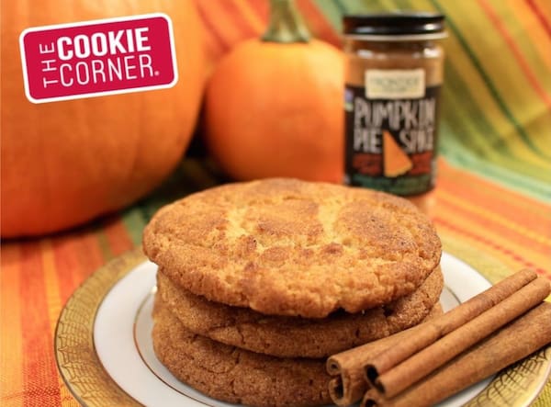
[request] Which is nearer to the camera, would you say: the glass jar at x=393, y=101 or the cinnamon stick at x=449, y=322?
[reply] the cinnamon stick
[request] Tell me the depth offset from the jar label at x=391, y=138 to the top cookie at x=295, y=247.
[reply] -9.7 cm
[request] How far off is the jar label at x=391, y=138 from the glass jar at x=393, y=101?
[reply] 1.7 cm
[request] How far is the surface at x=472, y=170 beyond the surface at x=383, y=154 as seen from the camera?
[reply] 11.5 cm
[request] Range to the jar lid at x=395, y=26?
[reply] 38.7 cm
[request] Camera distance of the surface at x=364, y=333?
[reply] 29.8 cm
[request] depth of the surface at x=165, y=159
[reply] 44.7 cm
